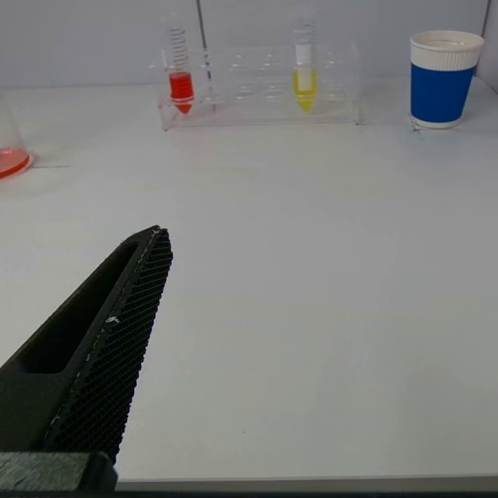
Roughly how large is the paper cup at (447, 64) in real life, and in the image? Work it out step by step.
Actual size ≈ 11.0 cm
Edge pixels: (447, 30), (447, 127)
Apparent size = 127 - 30 = 97 px
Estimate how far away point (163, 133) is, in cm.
53.4
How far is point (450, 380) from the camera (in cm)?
25.4
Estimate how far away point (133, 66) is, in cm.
66.5
